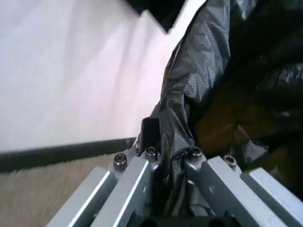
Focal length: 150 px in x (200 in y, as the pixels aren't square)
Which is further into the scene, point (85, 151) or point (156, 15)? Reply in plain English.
Point (85, 151), it's more distant.
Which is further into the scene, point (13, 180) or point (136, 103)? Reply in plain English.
Point (136, 103), it's more distant.
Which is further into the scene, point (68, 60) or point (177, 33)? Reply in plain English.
Point (177, 33), it's more distant.
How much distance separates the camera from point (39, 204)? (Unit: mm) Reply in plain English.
Estimated at 371 mm.
